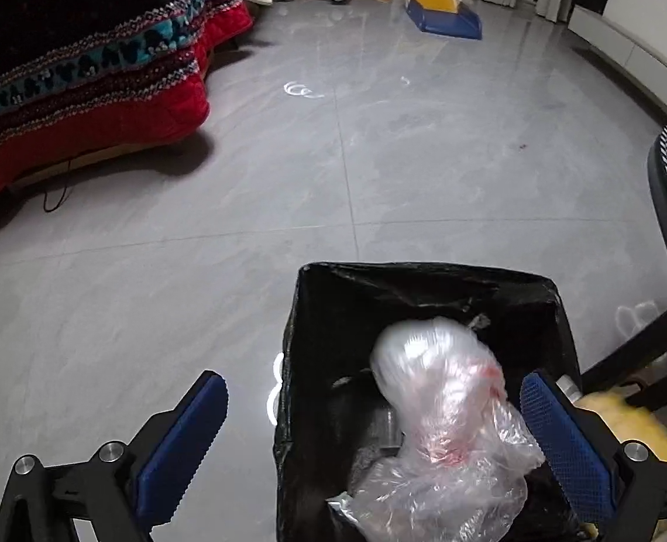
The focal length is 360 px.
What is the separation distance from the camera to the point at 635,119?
1.290 meters

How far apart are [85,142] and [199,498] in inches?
35.71

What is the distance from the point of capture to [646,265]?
2.333 feet

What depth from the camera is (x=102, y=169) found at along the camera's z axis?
91.6 cm

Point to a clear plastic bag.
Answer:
(447, 454)

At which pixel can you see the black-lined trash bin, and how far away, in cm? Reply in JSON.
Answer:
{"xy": [433, 278], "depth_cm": 42.1}

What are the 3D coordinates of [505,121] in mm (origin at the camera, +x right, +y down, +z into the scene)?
(577, -524, 1069)

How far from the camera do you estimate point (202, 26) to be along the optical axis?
963 millimetres

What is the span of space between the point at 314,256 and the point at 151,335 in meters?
0.355

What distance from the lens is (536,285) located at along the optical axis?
38.9 cm

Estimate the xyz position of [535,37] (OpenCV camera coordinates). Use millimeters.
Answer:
(1382, -1716, 1909)

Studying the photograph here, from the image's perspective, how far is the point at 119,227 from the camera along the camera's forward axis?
2.538 feet

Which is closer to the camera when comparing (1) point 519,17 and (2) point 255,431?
(2) point 255,431

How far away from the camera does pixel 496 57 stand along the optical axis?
1482 mm

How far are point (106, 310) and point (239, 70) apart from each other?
1.084m

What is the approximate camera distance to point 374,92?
1140 millimetres

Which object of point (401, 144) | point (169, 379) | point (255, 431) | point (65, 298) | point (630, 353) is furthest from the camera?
point (401, 144)

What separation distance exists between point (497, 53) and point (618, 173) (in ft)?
3.319

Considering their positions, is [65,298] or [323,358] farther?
[65,298]
